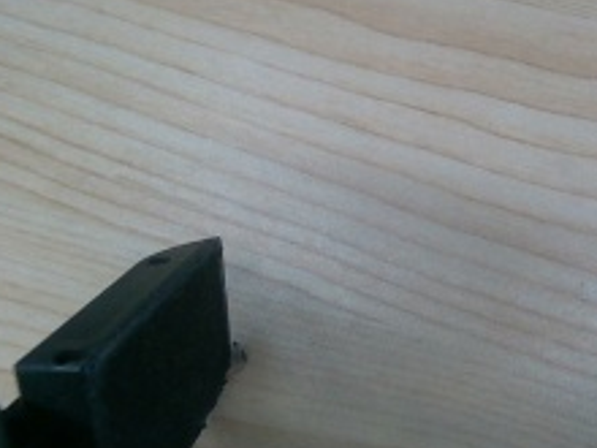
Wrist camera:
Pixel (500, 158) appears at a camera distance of 11.5 cm.
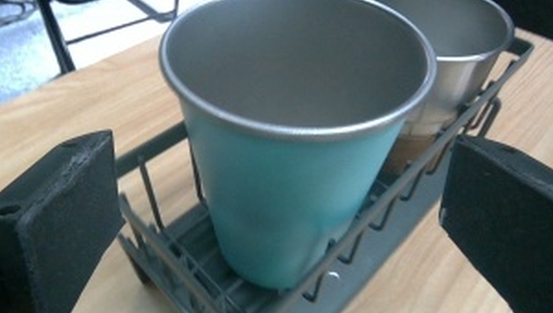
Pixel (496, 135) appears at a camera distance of 33.6 cm.
